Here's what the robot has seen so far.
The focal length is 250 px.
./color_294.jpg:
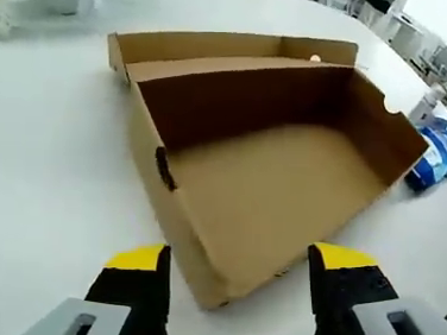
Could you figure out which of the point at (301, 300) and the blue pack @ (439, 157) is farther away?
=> the blue pack @ (439, 157)
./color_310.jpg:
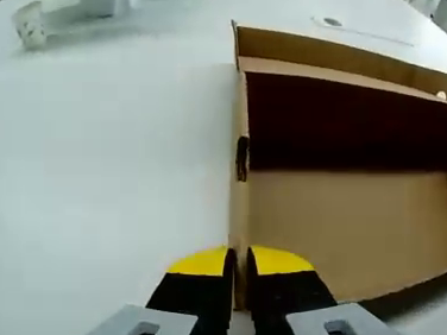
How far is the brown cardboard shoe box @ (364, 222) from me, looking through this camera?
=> roughly 7.4 inches
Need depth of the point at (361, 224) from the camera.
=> roughly 7.4 inches
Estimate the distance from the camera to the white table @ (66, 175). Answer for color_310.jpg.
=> roughly 8.5 inches
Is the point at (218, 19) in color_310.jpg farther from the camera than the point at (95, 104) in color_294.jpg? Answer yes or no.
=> yes
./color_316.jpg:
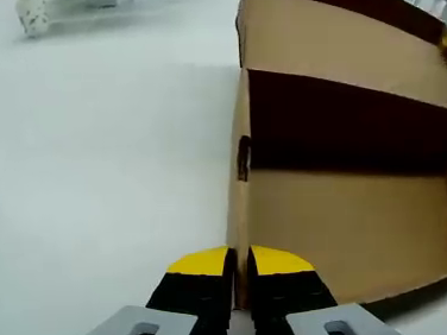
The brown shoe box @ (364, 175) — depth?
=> roughly 8.2 inches
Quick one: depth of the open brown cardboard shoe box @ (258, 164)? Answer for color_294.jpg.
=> roughly 10.4 inches
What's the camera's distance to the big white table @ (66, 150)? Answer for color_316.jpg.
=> roughly 8.8 inches
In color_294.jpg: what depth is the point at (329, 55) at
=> roughly 12.9 inches
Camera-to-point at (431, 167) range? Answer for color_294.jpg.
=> roughly 10.8 inches
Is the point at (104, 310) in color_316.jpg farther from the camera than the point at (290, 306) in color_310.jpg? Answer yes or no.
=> yes
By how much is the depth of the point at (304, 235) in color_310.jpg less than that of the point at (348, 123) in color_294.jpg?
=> 5.5 inches
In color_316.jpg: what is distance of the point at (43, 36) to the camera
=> roughly 13.3 inches
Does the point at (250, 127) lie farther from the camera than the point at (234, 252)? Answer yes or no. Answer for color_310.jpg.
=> yes
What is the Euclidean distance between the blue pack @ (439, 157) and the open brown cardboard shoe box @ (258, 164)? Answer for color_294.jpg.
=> roughly 13.9 inches
